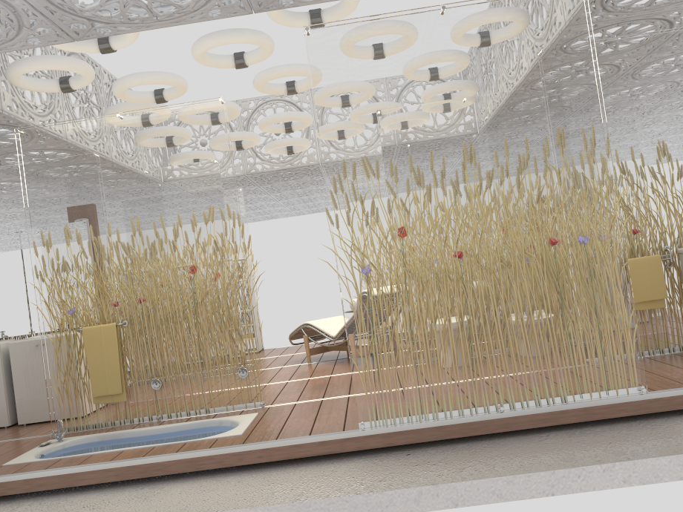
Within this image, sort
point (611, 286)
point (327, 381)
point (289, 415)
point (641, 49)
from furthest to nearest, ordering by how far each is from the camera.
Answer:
point (327, 381), point (641, 49), point (289, 415), point (611, 286)

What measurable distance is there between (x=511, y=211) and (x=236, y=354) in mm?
2576

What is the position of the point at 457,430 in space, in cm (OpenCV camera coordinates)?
(73, 110, 414)

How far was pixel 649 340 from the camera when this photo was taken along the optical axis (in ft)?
17.4

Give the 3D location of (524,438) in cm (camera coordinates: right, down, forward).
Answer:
(113, 113, 407)

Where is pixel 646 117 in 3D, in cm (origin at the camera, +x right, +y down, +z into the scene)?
(248, -112, 536)

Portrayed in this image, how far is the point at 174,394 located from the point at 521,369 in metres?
2.88

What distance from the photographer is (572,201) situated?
4124 mm

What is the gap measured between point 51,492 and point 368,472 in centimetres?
216

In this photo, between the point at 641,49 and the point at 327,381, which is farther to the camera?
the point at 327,381

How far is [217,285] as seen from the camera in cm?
546

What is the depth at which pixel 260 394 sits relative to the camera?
17.8 ft

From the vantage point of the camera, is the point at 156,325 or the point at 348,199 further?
the point at 156,325

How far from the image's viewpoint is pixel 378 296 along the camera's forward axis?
4.16 meters

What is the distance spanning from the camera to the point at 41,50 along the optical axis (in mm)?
6655

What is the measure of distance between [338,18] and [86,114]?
378 cm

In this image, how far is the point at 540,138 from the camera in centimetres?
414

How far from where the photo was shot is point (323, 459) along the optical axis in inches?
166

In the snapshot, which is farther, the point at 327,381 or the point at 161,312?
the point at 327,381

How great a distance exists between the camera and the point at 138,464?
4.21 meters

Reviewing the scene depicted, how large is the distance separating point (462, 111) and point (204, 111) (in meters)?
2.35

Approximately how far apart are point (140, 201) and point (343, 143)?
7.08 feet

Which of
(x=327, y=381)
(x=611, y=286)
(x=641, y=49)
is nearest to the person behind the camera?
(x=611, y=286)
